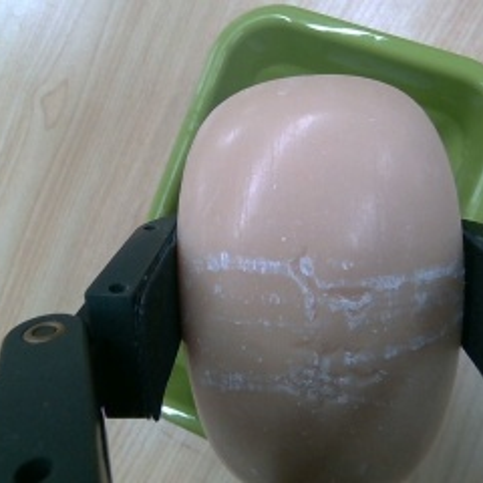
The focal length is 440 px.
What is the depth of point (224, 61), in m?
0.136
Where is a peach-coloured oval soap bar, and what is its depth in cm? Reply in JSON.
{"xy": [320, 222], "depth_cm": 6.8}
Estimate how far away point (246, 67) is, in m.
0.142
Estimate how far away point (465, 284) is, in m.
0.083
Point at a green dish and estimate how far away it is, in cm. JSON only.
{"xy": [282, 41], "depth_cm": 13.9}
